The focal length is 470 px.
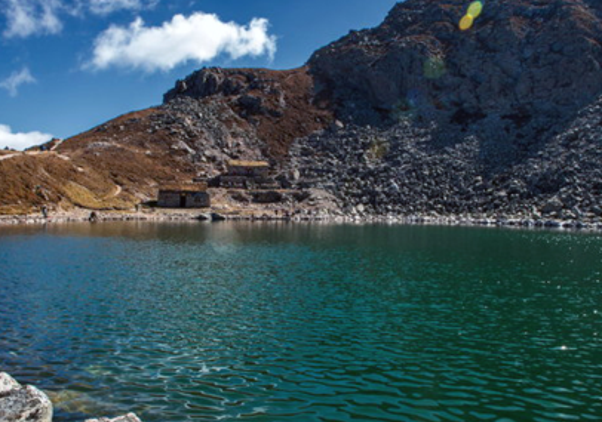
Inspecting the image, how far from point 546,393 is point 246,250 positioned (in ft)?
129

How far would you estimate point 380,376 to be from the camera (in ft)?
53.1

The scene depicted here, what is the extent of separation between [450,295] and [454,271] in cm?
943

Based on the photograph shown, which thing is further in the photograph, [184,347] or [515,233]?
[515,233]

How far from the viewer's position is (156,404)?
13.8 meters

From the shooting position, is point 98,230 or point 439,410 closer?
point 439,410

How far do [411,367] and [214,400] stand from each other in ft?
24.0

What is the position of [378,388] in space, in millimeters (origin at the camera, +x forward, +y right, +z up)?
(15195, 2539, -5850)

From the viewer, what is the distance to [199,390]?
1496 centimetres

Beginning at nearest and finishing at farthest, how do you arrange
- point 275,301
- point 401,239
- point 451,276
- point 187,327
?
1. point 187,327
2. point 275,301
3. point 451,276
4. point 401,239

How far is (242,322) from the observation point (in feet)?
75.6

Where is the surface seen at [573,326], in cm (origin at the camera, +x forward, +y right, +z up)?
(2250, 1299, -557)

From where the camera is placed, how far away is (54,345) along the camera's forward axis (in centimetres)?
1902

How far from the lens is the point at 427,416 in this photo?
43.5 feet

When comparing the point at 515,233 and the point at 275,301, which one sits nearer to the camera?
the point at 275,301

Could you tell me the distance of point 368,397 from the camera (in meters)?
14.5

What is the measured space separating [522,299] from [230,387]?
20.3m

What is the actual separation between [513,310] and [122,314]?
829 inches

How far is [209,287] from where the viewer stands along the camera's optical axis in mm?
31324

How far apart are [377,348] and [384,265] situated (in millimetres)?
22542

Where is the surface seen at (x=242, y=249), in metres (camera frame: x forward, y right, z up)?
(53.20, -6.75, -4.52)

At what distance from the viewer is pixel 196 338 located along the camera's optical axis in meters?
20.4

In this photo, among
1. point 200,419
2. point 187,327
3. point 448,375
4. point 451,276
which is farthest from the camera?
point 451,276
